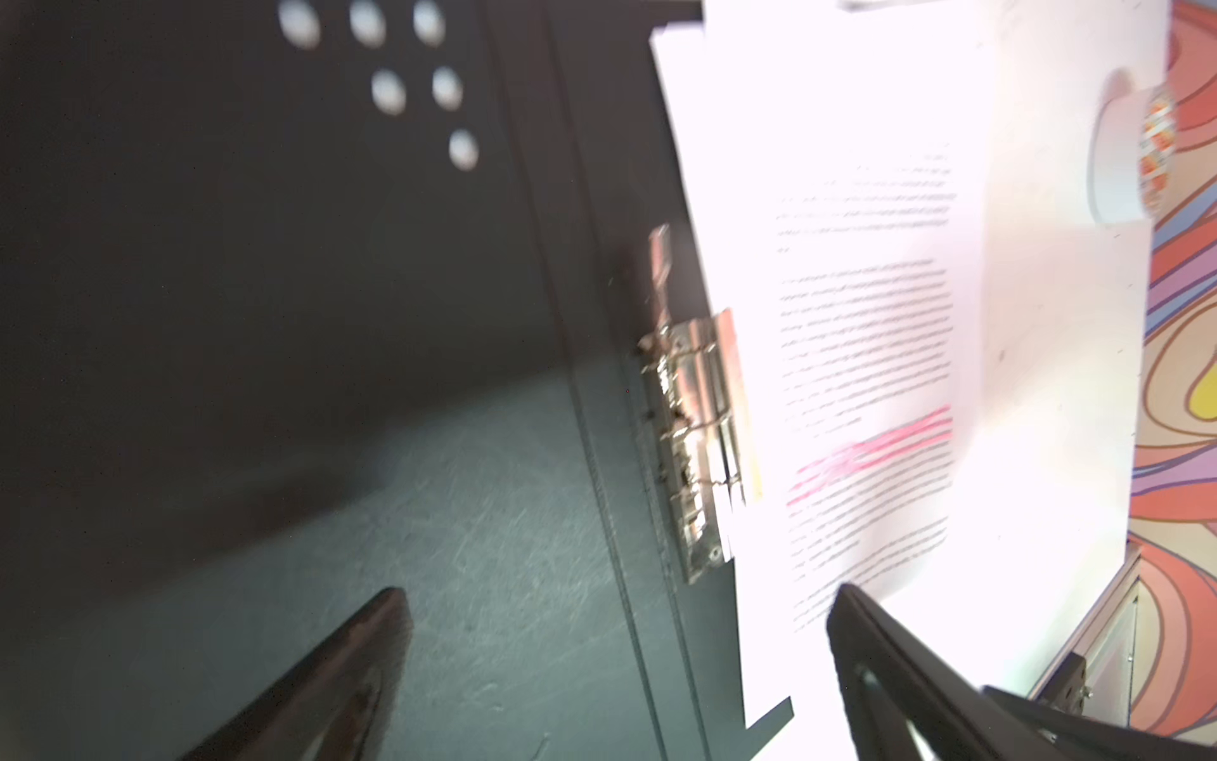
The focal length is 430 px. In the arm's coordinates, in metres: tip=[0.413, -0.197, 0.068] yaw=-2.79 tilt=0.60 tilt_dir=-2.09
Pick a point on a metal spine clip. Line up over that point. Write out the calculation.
Metal spine clip: pixel (699, 450)
Going straight down, the gripper lands at: (529, 522)
Offset right in the image: about 0.063 m
Offset up in the image: about 0.017 m
Image right, in the arm's axes = (cos(yaw), sin(yaw)) = (cos(-2.79), sin(-2.79)) = (-0.939, -0.344)
Image up, in the arm's axes = (-sin(yaw), cos(yaw)) = (0.344, -0.939)
Move = offset right * image right + offset up * image up = 0.063 * (-0.939, -0.344) + 0.017 * (0.344, -0.939) = (-0.053, -0.038) m
Goal = tip + move = (0.413, -0.197) + (-0.053, -0.038) = (0.360, -0.235) m
Length of the move = sqrt((-0.053)^2 + (-0.038)^2) = 0.065 m
Lined up already (within 0.02 m)? 0.065 >= 0.02, so no
